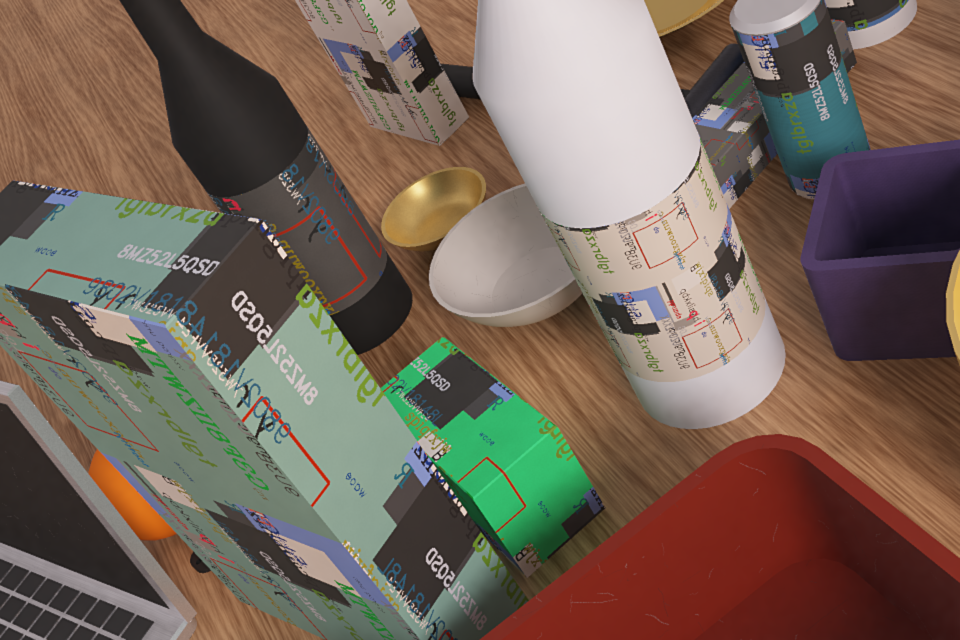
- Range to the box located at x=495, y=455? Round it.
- roughly 70 cm
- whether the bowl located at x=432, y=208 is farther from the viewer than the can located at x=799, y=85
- yes
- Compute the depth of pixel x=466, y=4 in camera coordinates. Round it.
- roughly 122 cm
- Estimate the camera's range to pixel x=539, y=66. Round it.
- roughly 60 cm
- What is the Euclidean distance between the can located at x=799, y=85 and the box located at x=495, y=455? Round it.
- roughly 28 cm
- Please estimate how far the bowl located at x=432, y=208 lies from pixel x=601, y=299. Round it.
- roughly 33 cm
